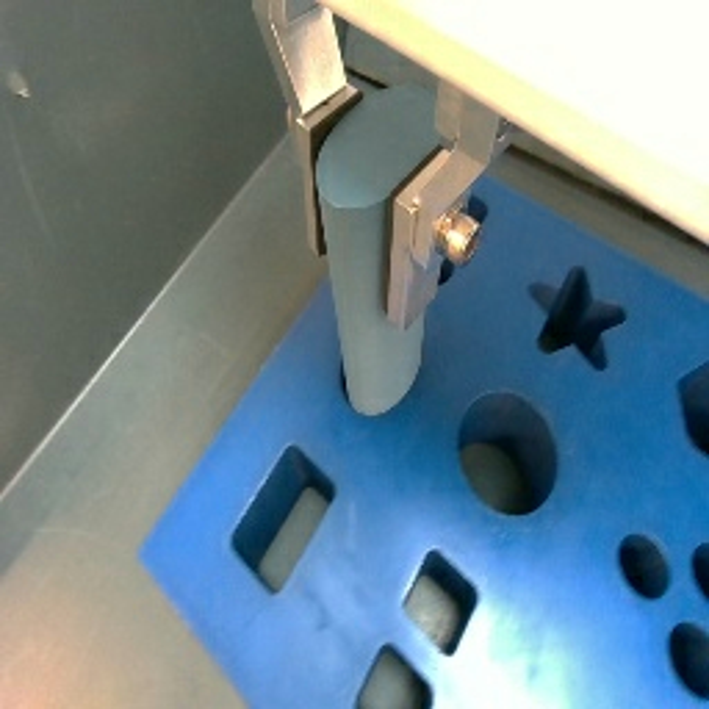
Question: Camera distance of point (319, 447)? I need it in centimeters. No need to be exact. Digits only.
Answer: 19

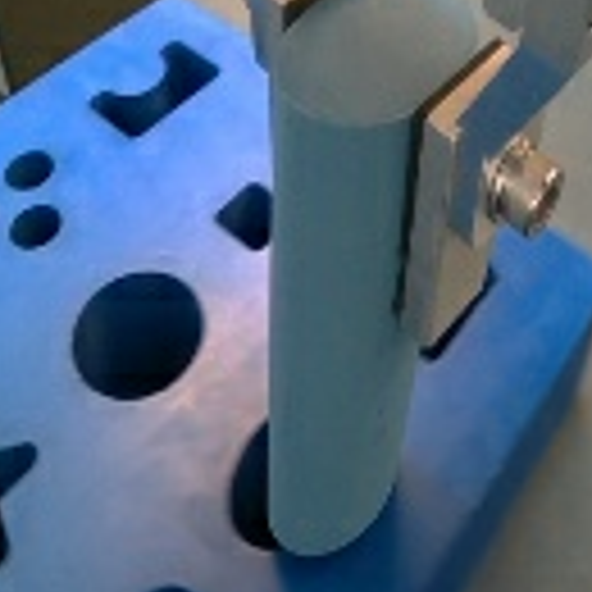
Question: Camera distance of point (116, 421)? I need it in centimeters. No need to be exact. Digits only.
Answer: 21

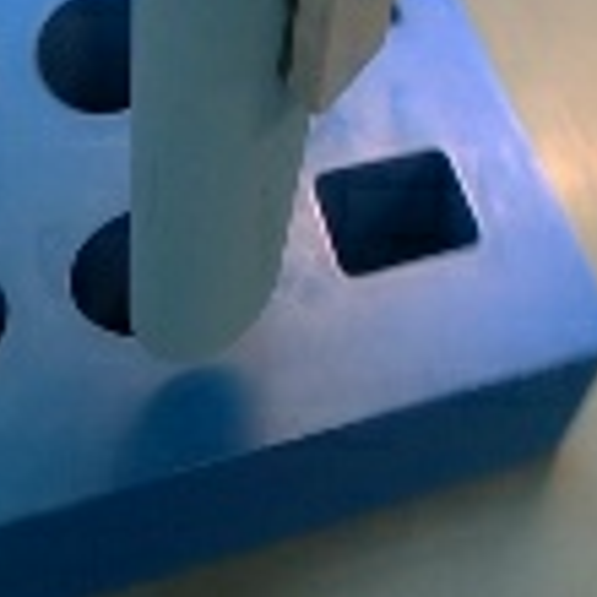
Question: Camera distance of point (409, 540)? I need it in centimeters. No need to be exact. Digits only.
Answer: 26

